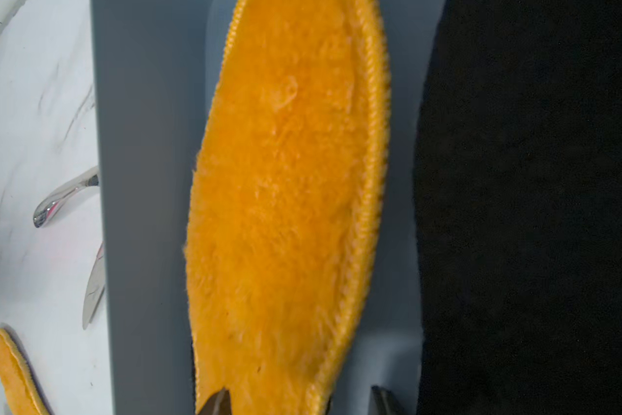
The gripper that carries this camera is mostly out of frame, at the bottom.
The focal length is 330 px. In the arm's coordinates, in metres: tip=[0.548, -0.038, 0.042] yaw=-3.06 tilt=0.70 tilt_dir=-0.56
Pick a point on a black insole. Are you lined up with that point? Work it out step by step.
Black insole: at (600, 194)
Spot straight below the gripper: (302, 409)
Offset right in the image: about 0.062 m
Offset up in the image: about 0.058 m
Image right, in the arm's axes = (cos(yaw), sin(yaw)) = (cos(-3.06), sin(-3.06)) = (-0.997, -0.082)
Image up, in the arm's axes = (-sin(yaw), cos(yaw)) = (0.082, -0.997)
Move = offset right * image right + offset up * image up = 0.062 * (-0.997, -0.082) + 0.058 * (0.082, -0.997) = (-0.057, -0.063) m
Target = tip + move = (0.548, -0.038) + (-0.057, -0.063) = (0.491, -0.101) m
Distance to move = sqrt((-0.057)^2 + (-0.063)^2) = 0.085 m
Lined up (within 0.02 m)? 0.085 >= 0.02, so no
